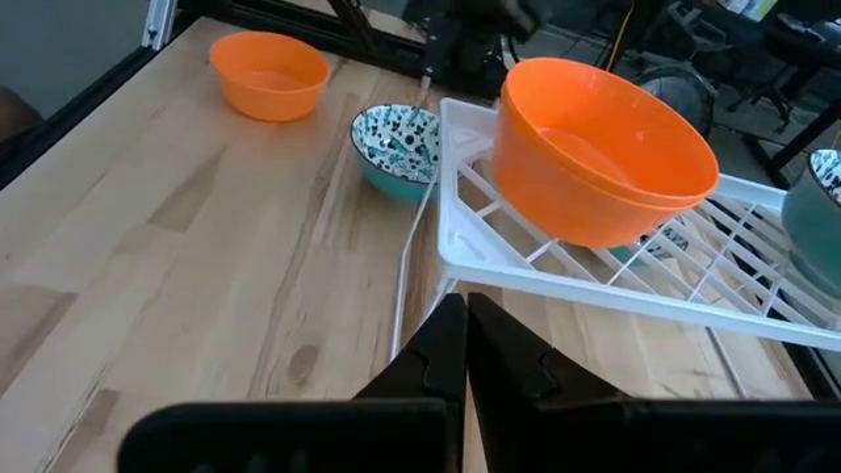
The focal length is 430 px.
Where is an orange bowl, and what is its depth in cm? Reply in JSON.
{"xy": [644, 176], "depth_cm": 24.6}
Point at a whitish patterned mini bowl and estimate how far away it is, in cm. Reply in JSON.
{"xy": [396, 137], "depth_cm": 45.5}
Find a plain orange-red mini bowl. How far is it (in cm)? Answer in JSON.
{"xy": [272, 70], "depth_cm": 50.6}
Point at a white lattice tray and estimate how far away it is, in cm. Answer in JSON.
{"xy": [733, 294], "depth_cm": 23.7}
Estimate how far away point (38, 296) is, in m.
0.278
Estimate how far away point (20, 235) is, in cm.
30.2
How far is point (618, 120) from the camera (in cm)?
26.0
